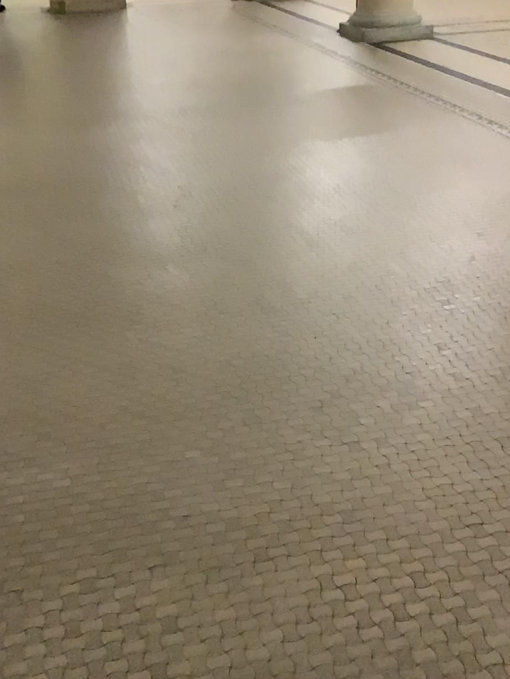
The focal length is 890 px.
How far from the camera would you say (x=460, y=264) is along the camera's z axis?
11.7 feet

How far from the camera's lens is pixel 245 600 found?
1952 mm

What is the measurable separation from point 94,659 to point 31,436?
0.87 meters

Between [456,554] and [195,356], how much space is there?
1.16 m

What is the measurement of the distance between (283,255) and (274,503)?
1.61 meters

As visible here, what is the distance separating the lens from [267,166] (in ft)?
15.4

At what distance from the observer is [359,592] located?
6.47 feet

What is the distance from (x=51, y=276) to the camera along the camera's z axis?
3.55 m

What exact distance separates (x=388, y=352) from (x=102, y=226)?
65.2 inches

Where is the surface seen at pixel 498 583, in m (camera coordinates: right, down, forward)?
(0.52, 0.52, 1.99)

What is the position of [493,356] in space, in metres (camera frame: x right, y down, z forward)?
(0.76, 0.05, 2.89)

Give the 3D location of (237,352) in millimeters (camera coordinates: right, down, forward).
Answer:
(-59, 42, 2962)

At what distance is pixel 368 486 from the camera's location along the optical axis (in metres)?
2.30

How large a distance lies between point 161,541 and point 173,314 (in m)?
1.23

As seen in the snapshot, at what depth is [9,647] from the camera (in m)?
1.84

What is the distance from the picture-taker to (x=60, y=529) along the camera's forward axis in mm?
2166

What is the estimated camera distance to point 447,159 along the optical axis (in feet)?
16.0
